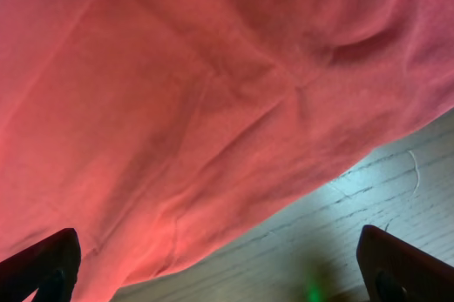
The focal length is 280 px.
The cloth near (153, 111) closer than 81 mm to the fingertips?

no

